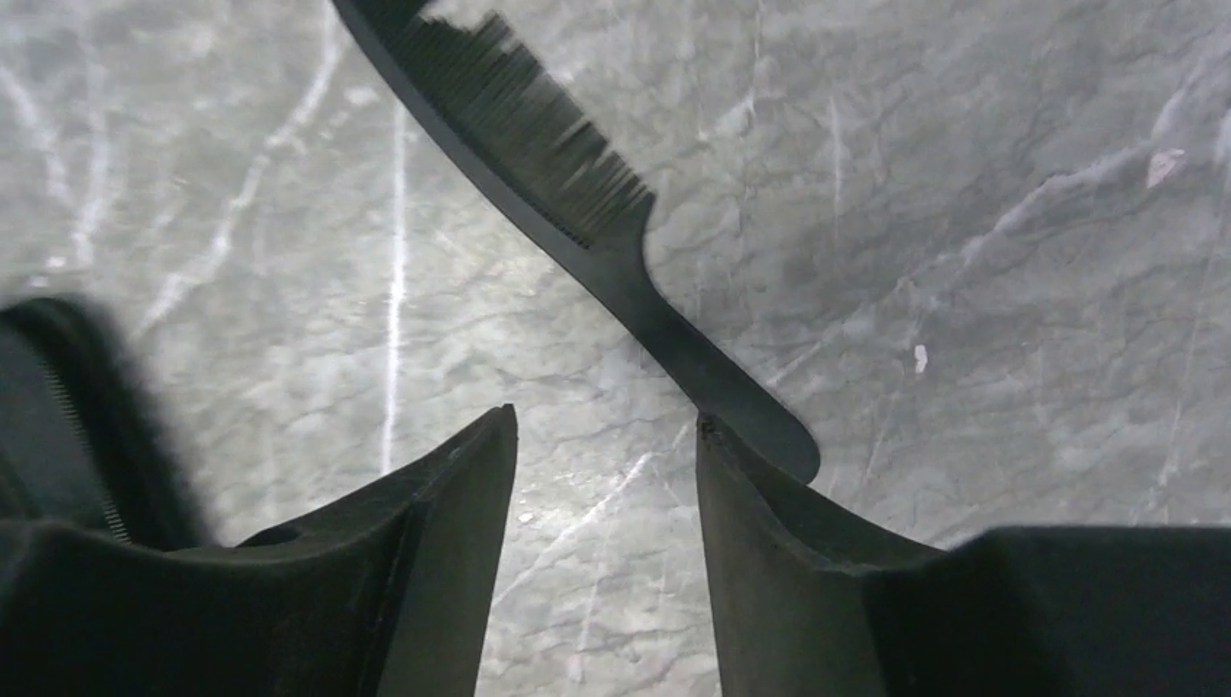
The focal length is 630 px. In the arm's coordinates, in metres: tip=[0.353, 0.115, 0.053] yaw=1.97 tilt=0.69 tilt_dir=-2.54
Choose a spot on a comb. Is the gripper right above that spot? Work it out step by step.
Comb: at (550, 160)
Going straight down, the gripper lands at: (630, 381)
Error right in the image ≈ -0.022 m
Error up in the image ≈ 0.064 m
Image right, in the arm's axes = (cos(yaw), sin(yaw)) = (cos(1.97), sin(1.97)) = (-0.389, 0.921)
Image up, in the arm's axes = (-sin(yaw), cos(yaw)) = (-0.921, -0.389)
Move = error right * image right + error up * image up = -0.022 * (-0.389, 0.921) + 0.064 * (-0.921, -0.389) = (-0.050, -0.045) m
Target = tip + move = (0.353, 0.115) + (-0.050, -0.045) = (0.303, 0.070) m
Length of the move = sqrt((-0.050)^2 + (-0.045)^2) = 0.067 m
Lined up (within 0.02 m)? 0.067 >= 0.02, so no
